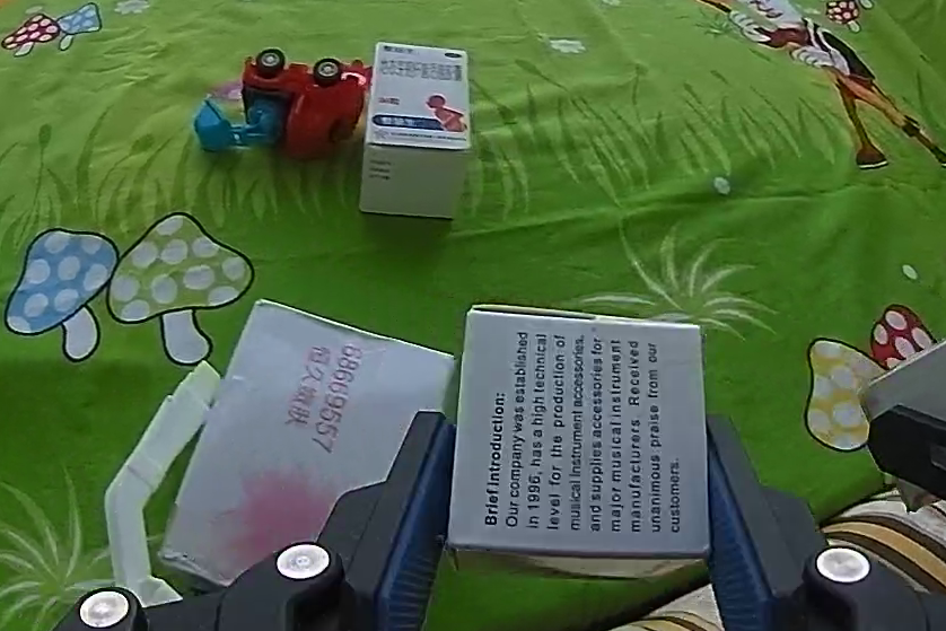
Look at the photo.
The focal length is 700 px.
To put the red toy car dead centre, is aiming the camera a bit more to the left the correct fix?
yes
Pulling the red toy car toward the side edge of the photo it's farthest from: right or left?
right
